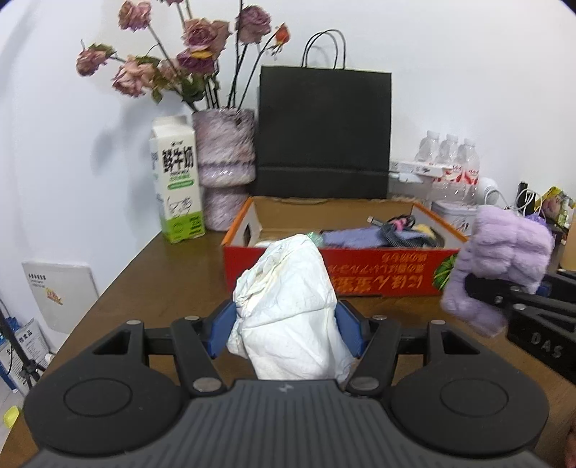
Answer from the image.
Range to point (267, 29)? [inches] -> Approx. 13.1 inches.
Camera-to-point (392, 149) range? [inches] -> Approx. 23.0 inches.
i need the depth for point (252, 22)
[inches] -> Approx. 12.3 inches.
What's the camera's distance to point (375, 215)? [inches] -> Approx. 19.8 inches.
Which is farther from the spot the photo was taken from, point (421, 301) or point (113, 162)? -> Point (113, 162).
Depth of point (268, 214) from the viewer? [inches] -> Approx. 19.8 inches.
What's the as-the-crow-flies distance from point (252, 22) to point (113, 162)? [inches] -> Approx. 19.2 inches.
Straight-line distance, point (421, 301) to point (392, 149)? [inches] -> Approx. 16.3 inches.
